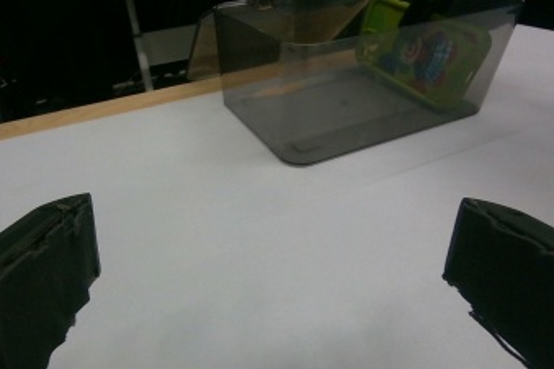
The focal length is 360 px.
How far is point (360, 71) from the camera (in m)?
0.26
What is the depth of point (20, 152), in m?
0.34
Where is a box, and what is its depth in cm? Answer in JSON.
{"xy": [352, 72], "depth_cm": 25.9}
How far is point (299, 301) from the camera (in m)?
0.20
